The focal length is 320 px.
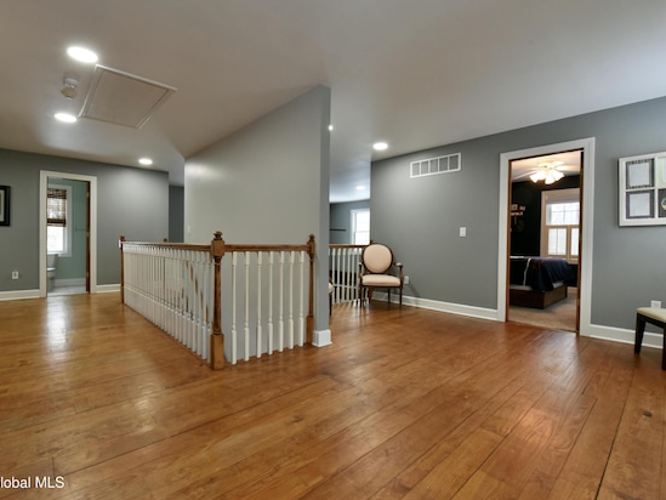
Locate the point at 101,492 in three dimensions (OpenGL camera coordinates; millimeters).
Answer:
(-834, -869, -1160)

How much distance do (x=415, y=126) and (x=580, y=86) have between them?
60.0 inches

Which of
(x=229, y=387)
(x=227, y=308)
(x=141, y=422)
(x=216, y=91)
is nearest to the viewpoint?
(x=141, y=422)

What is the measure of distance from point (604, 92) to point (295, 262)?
3.11 meters

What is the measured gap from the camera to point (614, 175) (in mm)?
3181

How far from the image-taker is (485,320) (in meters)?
3.94

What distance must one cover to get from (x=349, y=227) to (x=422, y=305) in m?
6.86

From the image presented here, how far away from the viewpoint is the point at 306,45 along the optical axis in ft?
7.35

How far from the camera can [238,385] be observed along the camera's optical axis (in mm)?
2063

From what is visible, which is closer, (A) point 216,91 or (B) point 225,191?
(A) point 216,91

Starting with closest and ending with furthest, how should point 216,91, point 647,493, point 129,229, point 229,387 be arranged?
point 647,493, point 229,387, point 216,91, point 129,229

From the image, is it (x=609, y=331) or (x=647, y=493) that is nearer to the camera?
(x=647, y=493)

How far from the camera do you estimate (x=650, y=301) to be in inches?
119

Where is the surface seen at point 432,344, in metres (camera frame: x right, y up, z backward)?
(0.91, -0.86, -2.98)

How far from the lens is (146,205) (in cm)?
619

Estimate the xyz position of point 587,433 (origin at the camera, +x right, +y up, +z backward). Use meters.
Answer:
(1.24, -0.89, -1.60)

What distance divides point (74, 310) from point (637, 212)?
21.2ft

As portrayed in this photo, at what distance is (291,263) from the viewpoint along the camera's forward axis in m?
2.79

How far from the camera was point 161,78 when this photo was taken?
8.89 feet

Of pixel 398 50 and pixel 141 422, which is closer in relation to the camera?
pixel 141 422

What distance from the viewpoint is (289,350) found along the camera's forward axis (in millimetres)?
2767

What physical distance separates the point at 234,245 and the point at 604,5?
272 centimetres

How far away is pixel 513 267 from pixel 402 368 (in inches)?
150
